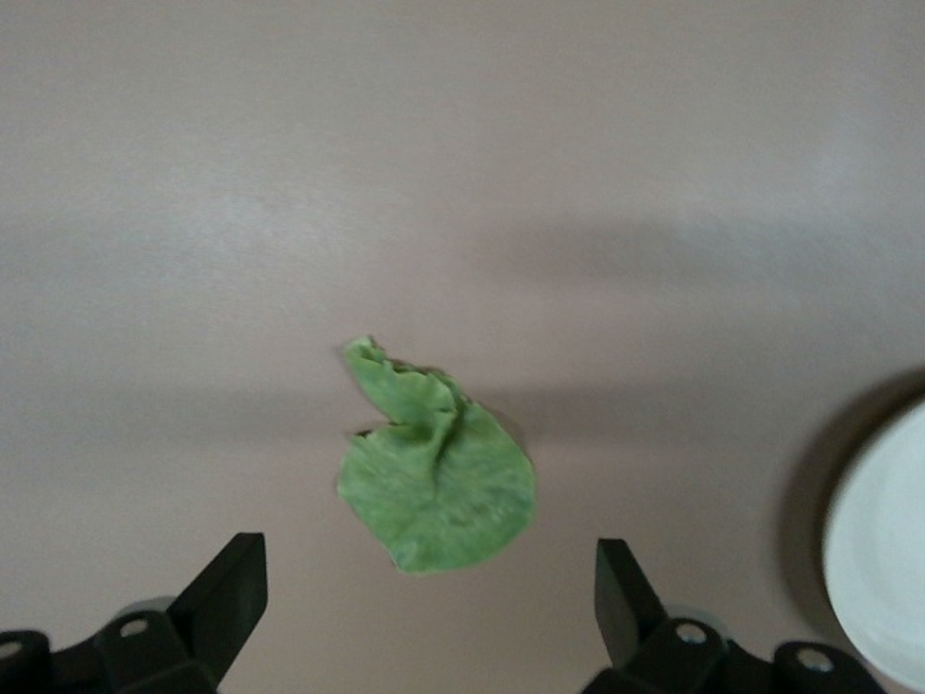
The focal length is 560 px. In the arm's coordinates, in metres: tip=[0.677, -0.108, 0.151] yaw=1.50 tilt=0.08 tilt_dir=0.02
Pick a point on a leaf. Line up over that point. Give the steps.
Leaf: pixel (441, 485)
Going straight down, the gripper lands at: (446, 426)
Offset right in the image ~ -0.004 m
Offset up in the image ~ -0.038 m
Image right, in the arm's axes = (cos(yaw), sin(yaw)) = (cos(1.50), sin(1.50)) = (0.071, 0.997)
Image up, in the arm's axes = (-sin(yaw), cos(yaw)) = (-0.997, 0.071)
Move = offset right * image right + offset up * image up = -0.004 * (0.071, 0.997) + (-0.038) * (-0.997, 0.071) = (0.038, -0.007) m
Target = tip + move = (0.677, -0.108) + (0.038, -0.007) = (0.715, -0.115) m
Length of the move = sqrt(0.038**2 + (-0.007)**2) = 0.039 m
Already lined up (within 0.02 m)? 0.039 >= 0.02, so no
